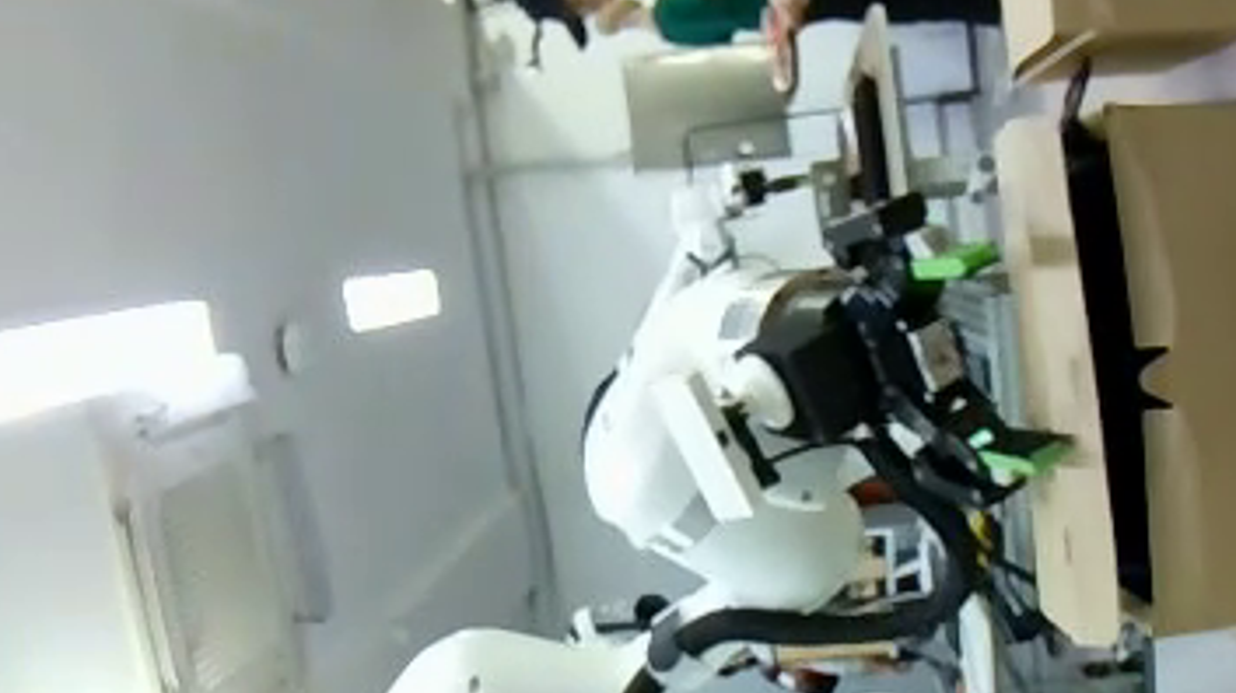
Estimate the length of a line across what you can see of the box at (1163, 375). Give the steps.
True size: about 23.7 cm
Opposite edges: (1138, 109), (1188, 632)
Size in the image = sqrt((1188 - 1138)^2 + (632 - 109)^2) = 525 px
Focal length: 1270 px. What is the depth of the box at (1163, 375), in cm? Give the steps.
Distance from the camera = focal length * true size / size in the image = 1270 * 23.7 / 525 = 57.3 cm
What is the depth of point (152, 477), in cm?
265.5
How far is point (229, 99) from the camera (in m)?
3.21
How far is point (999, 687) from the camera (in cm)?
245.3
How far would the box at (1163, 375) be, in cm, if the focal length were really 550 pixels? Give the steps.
Distance from the camera = focal length * true size / size in the image = 550 * 23.7 / 525 = 24.8 cm
